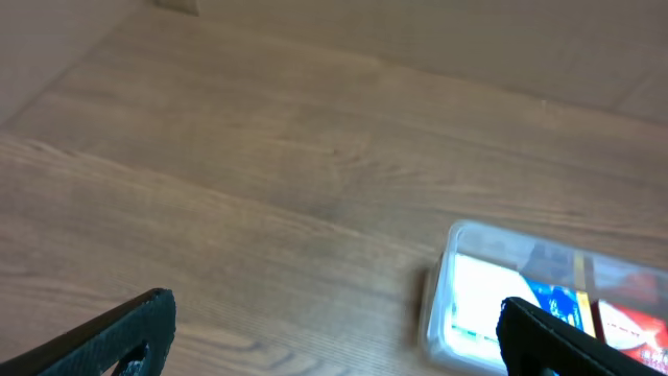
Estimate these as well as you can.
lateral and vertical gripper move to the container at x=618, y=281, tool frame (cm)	right: 30; down: 17
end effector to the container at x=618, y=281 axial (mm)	203
